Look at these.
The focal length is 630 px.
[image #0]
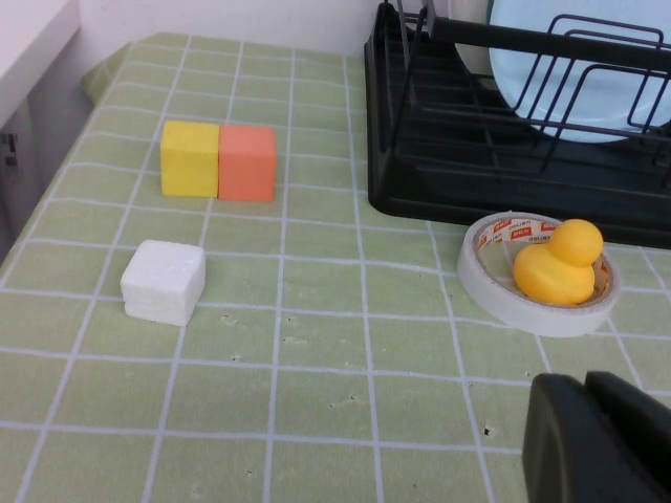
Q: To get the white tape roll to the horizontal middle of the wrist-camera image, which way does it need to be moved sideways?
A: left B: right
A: A: left
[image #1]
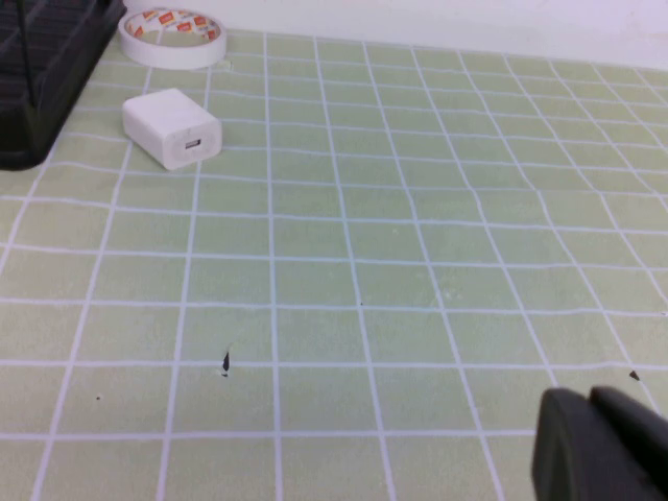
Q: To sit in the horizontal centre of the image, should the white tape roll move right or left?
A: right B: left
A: A: right
